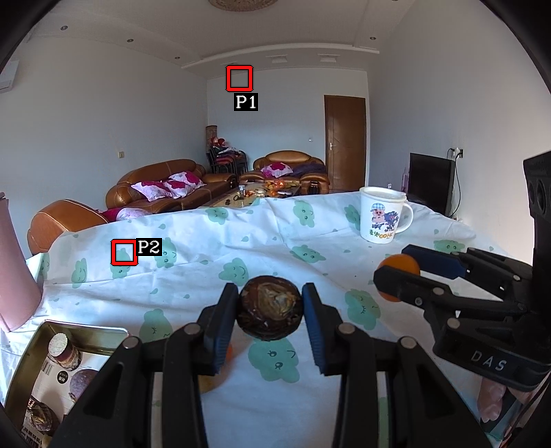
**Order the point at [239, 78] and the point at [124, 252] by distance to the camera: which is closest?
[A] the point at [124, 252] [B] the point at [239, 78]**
[A] the point at [124, 252]

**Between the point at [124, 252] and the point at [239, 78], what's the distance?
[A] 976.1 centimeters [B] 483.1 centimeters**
[B] 483.1 centimeters

